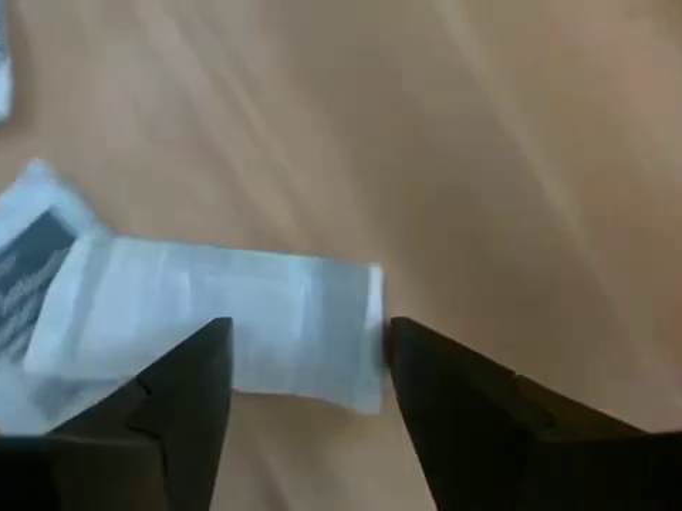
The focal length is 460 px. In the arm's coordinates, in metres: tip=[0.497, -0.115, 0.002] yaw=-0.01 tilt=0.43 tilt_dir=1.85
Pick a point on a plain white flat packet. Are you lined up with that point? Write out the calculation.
Plain white flat packet: pixel (269, 310)
Spot straight below the gripper: (321, 333)
Gap right in the picture ≈ -0.012 m
Gap up in the picture ≈ 0.006 m
Picture right, in the arm's axes = (cos(yaw), sin(yaw)) = (cos(-0.01), sin(-0.01)) = (1.000, -0.010)
Picture up, in the arm's axes = (-sin(yaw), cos(yaw)) = (0.010, 1.000)
Move = gap right × picture right + gap up × picture up = -0.012 × (1.000, -0.010) + 0.006 × (0.010, 1.000) = (-0.012, 0.006) m
Goal = tip + move = (0.497, -0.115) + (-0.012, 0.006) = (0.485, -0.109) m
Distance to move = √((-0.012)² + 0.006²) = 0.013 m
Lined up (within 0.02 m)? 0.013 < 0.02, so yes
